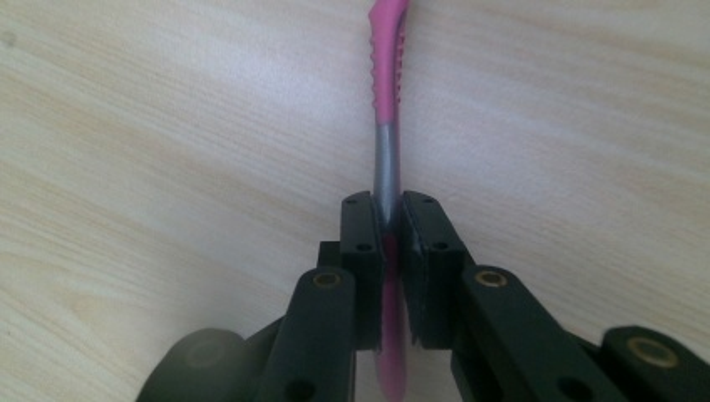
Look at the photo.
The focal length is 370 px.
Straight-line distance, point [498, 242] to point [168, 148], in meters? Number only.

0.119

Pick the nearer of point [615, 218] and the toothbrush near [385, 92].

toothbrush near [385, 92]

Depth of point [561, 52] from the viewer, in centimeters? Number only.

11.6

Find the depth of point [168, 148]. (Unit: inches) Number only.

5.1

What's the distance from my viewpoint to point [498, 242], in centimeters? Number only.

11.9

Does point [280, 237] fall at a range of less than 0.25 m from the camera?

yes

